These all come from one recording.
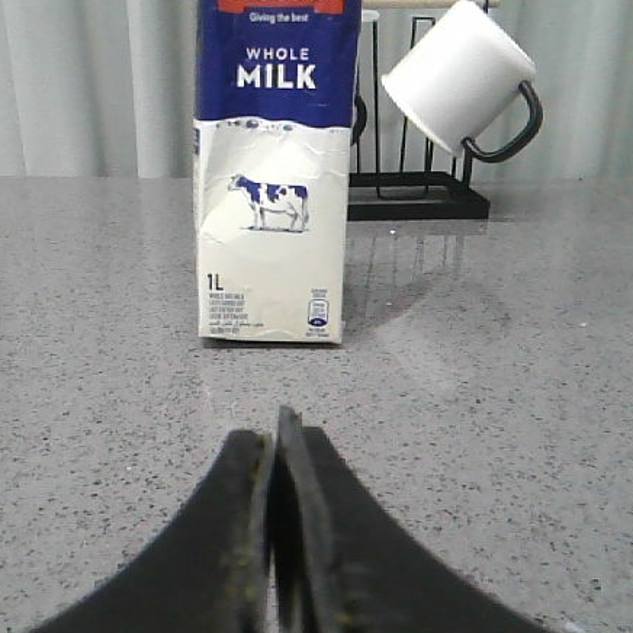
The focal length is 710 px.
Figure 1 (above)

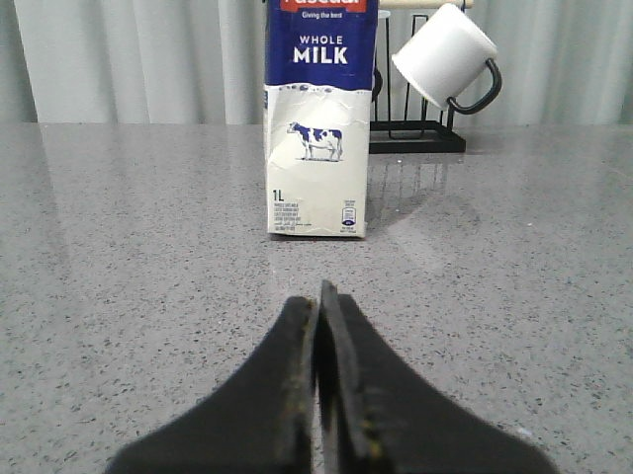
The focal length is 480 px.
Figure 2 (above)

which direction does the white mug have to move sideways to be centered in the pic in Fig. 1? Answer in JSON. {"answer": "left"}
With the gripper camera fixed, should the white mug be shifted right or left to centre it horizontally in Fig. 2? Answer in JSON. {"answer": "left"}
